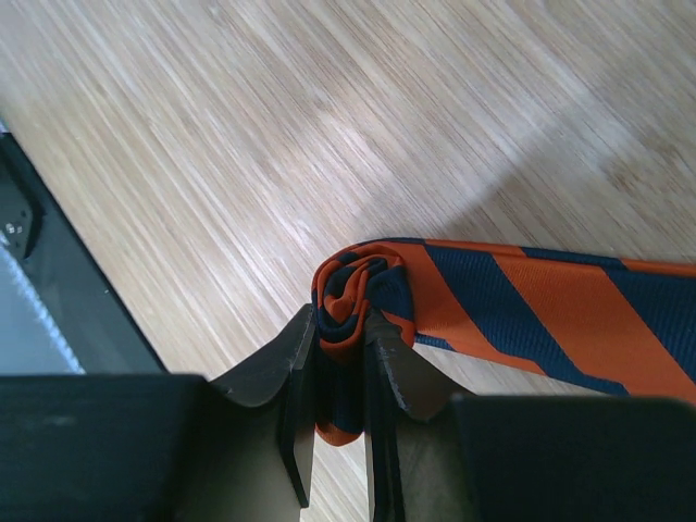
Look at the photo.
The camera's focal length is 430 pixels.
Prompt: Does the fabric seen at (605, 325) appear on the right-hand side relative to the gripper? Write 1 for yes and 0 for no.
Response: 1

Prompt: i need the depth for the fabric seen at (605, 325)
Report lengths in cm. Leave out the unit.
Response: 12.3

